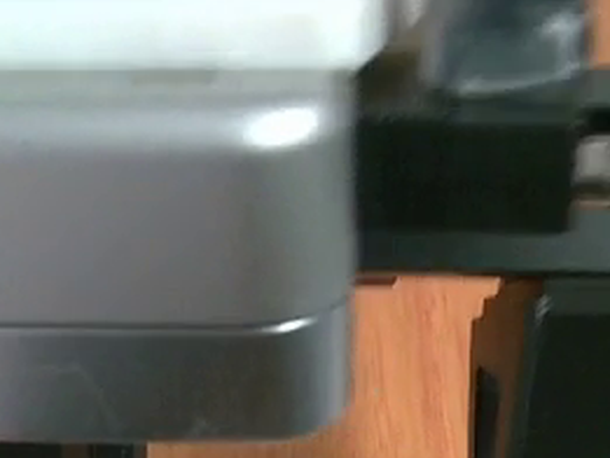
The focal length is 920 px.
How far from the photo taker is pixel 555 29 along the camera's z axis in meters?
0.062

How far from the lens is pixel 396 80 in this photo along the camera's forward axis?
0.064 metres

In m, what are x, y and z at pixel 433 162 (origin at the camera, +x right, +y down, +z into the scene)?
(0.009, -0.004, 0.062)

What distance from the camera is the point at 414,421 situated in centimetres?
25.6

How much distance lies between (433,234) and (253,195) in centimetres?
1.6

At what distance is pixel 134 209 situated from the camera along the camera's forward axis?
0.185 feet

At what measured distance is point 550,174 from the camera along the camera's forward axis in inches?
2.46

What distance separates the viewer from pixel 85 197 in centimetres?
5.6

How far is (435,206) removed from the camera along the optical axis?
0.209ft

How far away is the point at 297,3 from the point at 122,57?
1.1 centimetres

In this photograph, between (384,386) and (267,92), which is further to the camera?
(384,386)

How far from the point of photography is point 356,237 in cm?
6.4

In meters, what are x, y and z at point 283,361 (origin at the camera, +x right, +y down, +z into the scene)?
(-0.001, 0.009, 0.060)

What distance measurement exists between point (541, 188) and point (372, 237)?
0.012 m

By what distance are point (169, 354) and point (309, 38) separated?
0.072 ft

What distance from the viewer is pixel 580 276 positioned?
0.371 feet

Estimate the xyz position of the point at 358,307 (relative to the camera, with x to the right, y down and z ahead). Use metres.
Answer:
(0.017, 0.024, 0.282)

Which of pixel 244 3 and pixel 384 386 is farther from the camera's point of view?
pixel 384 386
